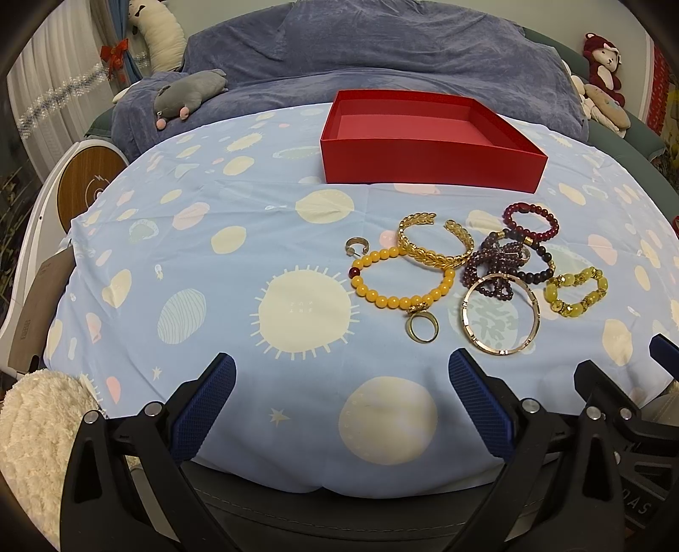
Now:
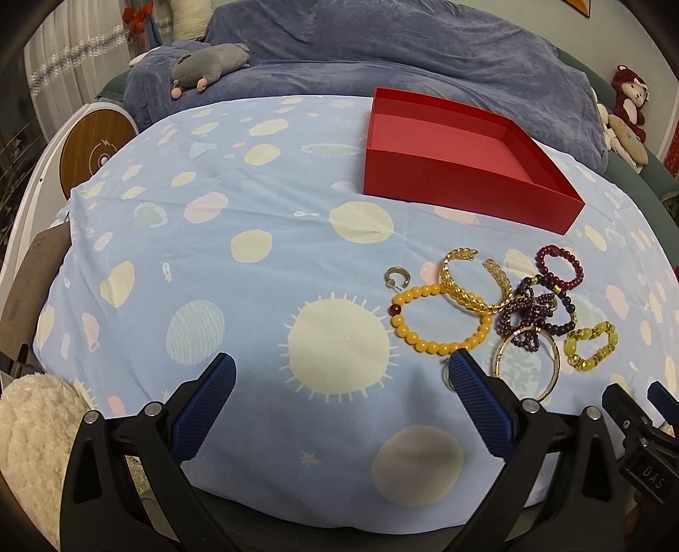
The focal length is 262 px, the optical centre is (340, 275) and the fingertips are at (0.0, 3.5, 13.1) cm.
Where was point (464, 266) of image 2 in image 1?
[424, 230]
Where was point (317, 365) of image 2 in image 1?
[283, 329]
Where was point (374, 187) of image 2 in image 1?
[334, 175]
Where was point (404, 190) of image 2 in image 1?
[363, 174]
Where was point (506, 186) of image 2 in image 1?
[463, 153]
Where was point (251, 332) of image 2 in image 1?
[227, 308]
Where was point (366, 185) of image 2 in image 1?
[327, 174]
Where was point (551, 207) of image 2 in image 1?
[514, 166]
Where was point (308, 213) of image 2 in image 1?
[277, 206]
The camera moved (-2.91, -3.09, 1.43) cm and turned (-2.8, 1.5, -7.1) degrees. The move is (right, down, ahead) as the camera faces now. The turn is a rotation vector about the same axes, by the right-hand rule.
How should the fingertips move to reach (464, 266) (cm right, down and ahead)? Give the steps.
Same point in image 1: (424, 230)
Lens distortion: too large to triangulate
Depth by eye: about 18.5 cm
Right of the camera: about 9.5 cm
Down from the camera: about -0.7 cm
Offset = (right, down, depth) - fingertips = (9.5, -0.7, 18.5) - (0.0, 3.5, 13.1) = (9.5, -4.2, 5.4) cm
Between the fingers? no
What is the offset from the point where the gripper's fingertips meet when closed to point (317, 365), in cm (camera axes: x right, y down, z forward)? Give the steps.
Same point in image 1: (283, 329)
Lens distortion: small
With the camera's turn undone = (283, 329) rotated by (2.8, -1.5, 7.1) degrees = (271, 308)
Shift in y = 308 - 365 = -57 px
Pixels from centre = 308 - 275 = 33 px
Depth = (focal length * move down - pixels from centre * move ahead) / shift = (262 * (-3.09) - 33 * 1.43) / (-57) = (-809.58 - 47.19) / (-57) = -856.77 / (-57) = 15.0 cm
Right of the camera: about -1.4 cm
Down from the camera: about 5.4 cm
Offset = (right, down, depth) - fingertips = (-1.4, 5.4, 15.0) - (0.0, 3.5, 13.1) = (-1.4, 1.9, 1.9) cm
Between the fingers? no
